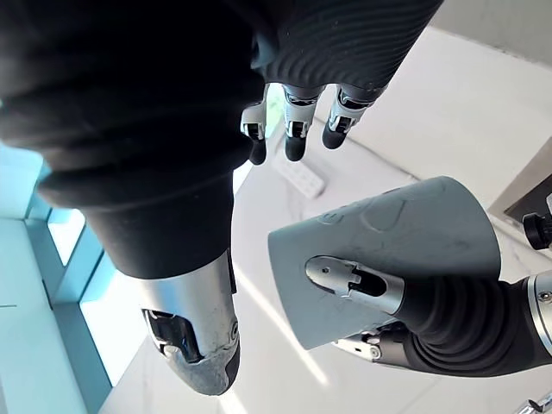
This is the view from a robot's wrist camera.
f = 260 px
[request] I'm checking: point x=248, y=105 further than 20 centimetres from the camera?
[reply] No.
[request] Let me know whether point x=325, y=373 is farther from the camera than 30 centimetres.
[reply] Yes.
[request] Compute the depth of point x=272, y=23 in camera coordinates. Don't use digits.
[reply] Six centimetres.
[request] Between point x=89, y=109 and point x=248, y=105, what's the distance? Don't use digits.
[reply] Three centimetres.
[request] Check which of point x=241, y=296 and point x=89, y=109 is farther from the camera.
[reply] Point x=241, y=296.
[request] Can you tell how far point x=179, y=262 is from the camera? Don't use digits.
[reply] Seven centimetres.
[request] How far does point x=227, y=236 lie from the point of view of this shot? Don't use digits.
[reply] Seven centimetres.
